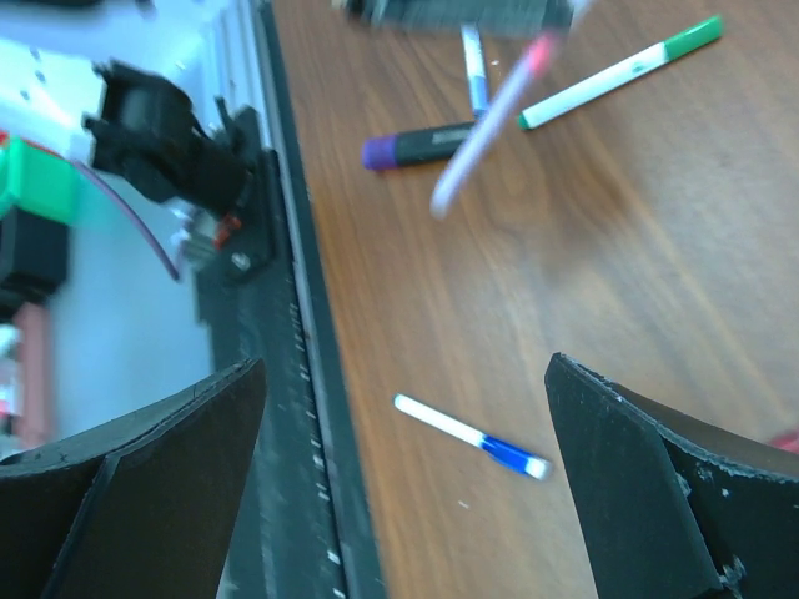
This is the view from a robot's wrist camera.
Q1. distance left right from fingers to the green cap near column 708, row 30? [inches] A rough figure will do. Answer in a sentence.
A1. Measured left/right from the fingertips, the green cap near column 708, row 30 sits 7 inches to the right.

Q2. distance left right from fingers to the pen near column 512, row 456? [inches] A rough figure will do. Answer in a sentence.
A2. Measured left/right from the fingertips, the pen near column 512, row 456 sits 2 inches to the right.

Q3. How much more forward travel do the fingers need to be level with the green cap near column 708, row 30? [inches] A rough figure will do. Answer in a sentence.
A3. In the pointing direction, the distance still to close between the jaws and the green cap near column 708, row 30 is 9 inches.

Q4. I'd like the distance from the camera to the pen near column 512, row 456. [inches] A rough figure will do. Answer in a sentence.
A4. The pen near column 512, row 456 appears at a camera distance of 11 inches.

